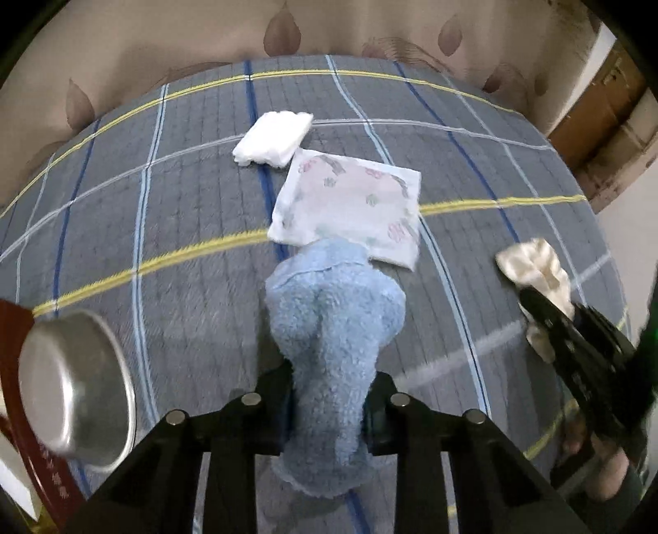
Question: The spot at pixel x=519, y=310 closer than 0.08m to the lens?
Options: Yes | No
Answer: No

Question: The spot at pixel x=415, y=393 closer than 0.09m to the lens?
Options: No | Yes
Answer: No

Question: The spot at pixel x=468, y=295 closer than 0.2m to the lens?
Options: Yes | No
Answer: Yes

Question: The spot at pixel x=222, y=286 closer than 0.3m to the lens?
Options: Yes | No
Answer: Yes

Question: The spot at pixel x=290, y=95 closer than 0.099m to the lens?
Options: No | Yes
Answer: No

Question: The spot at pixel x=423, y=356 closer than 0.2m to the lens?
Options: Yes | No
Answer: Yes

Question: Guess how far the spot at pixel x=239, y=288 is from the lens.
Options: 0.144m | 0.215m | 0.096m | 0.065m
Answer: 0.144m

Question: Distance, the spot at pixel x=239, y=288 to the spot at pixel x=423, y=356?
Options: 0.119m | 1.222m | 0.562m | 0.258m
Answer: 0.119m

